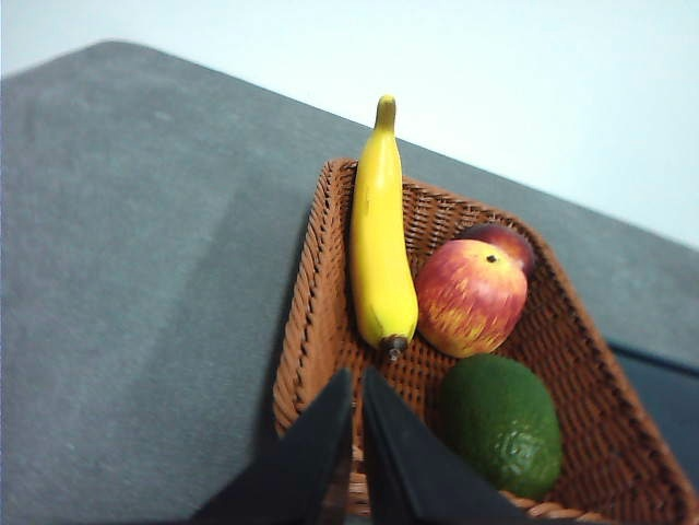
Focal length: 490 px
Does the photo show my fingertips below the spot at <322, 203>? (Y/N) Y
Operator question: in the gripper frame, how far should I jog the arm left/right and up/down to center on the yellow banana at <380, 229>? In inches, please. right 0.6; down 1.0
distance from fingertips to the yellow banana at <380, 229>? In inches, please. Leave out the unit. 8.7
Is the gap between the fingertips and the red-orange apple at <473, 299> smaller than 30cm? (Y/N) Y
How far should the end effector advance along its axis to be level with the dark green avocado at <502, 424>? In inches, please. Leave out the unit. 3.2
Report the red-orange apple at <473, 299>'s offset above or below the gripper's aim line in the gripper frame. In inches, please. down 2.1
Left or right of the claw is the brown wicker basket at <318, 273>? left
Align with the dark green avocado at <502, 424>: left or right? right
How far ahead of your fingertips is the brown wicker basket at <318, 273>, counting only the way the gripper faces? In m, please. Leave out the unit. 0.134
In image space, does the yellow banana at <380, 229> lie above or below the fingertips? above
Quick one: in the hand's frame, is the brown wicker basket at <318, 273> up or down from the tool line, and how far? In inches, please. down 1.0
